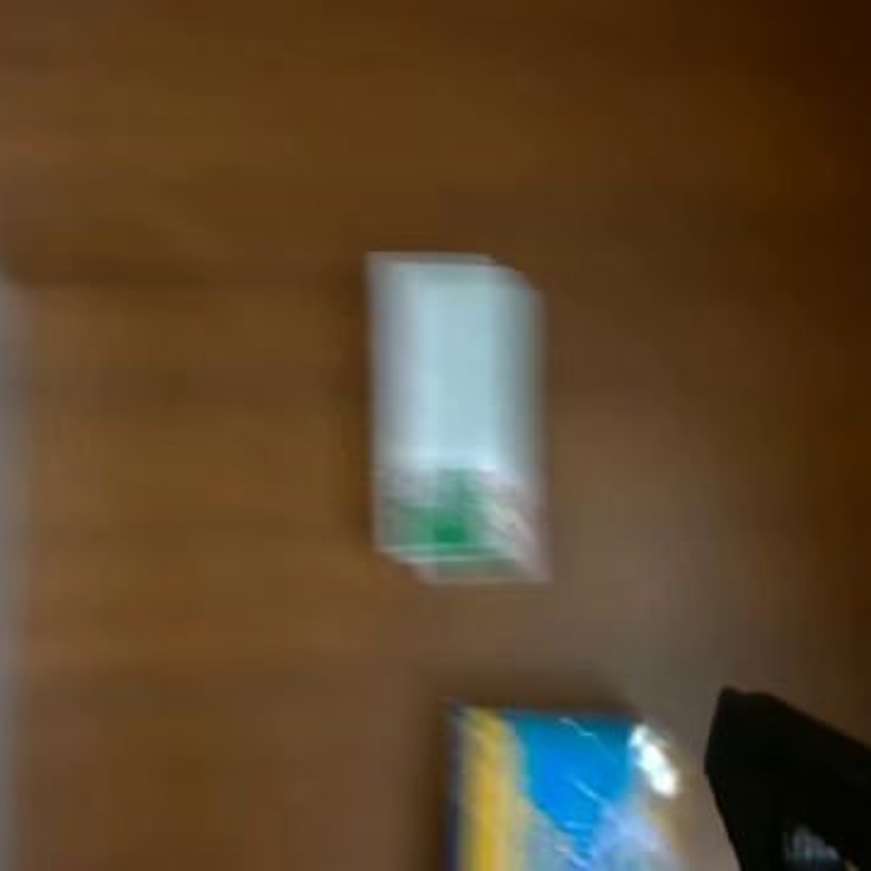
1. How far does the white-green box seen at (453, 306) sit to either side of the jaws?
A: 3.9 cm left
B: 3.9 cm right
B: 3.9 cm right
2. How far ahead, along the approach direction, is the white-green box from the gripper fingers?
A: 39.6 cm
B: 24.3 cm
B: 24.3 cm
